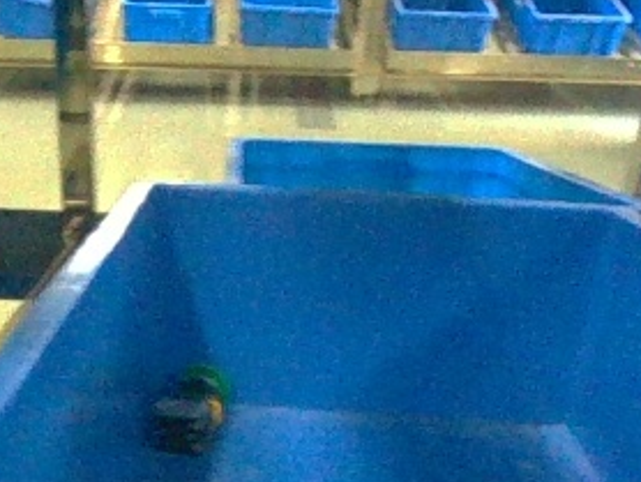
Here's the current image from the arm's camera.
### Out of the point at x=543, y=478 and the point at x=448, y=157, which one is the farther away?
point at x=448, y=157

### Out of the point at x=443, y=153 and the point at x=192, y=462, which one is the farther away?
point at x=443, y=153

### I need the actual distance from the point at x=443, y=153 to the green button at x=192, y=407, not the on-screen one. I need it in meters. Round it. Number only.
0.61

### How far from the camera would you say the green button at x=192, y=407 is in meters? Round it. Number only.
0.62

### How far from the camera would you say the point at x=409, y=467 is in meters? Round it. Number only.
0.64

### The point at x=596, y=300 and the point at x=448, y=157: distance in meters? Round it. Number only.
0.48

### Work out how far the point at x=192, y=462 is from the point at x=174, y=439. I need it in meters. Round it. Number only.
0.02

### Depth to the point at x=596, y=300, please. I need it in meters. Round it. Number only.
0.69

